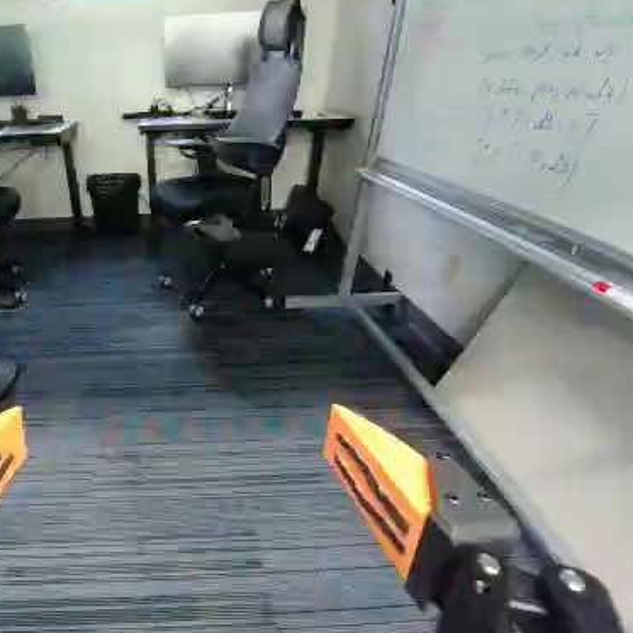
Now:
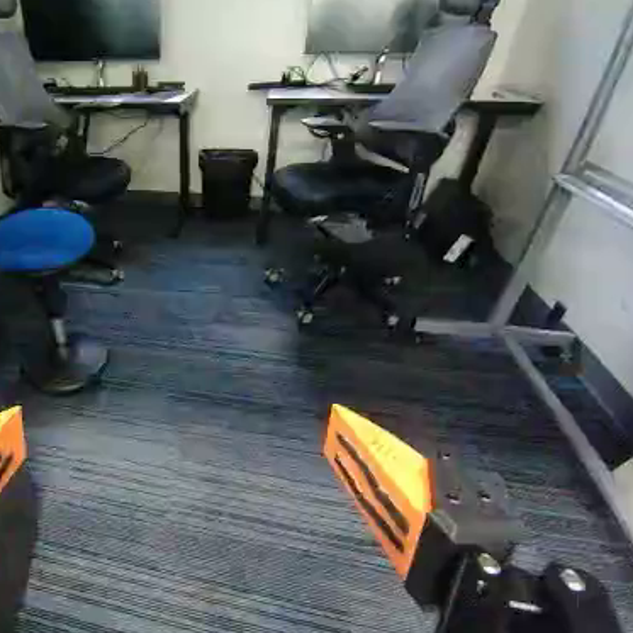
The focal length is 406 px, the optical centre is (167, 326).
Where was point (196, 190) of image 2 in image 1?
[87, 214]
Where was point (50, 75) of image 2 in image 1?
out of view
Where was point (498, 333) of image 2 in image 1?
[346, 301]
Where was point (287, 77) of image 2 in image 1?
[155, 107]
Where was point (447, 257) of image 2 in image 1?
[306, 248]
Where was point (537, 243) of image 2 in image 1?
[359, 225]
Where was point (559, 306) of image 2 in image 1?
[387, 273]
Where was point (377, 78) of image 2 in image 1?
[228, 106]
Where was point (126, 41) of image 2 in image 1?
[0, 79]
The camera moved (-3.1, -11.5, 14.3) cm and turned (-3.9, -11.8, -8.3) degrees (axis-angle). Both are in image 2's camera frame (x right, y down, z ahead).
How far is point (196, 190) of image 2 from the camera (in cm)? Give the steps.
Match in image 1: (87, 214)
Lens distortion: small
With the camera's turn undone = (87, 214) rotated by (3.9, 11.8, 8.3) degrees = (190, 181)
Disparity in y = 181 - 190 = -9 px, too small to triangulate
Depth by eye ≈ 286.5 cm
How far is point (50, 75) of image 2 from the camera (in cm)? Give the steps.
Match in image 1: out of view, so can't triangulate
Depth by eye ≈ 265.1 cm
